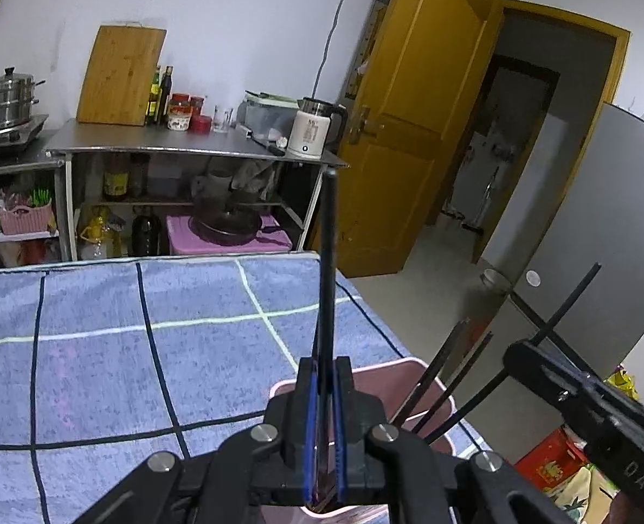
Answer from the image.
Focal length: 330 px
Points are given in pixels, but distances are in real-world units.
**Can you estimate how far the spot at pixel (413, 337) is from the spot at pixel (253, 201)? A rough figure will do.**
42in

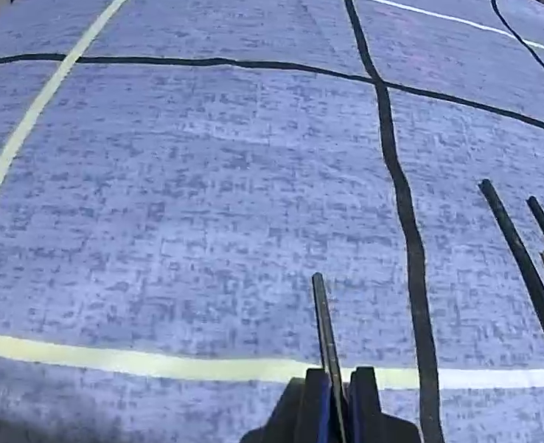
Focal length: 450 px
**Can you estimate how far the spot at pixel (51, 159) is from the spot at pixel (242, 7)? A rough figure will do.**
7in

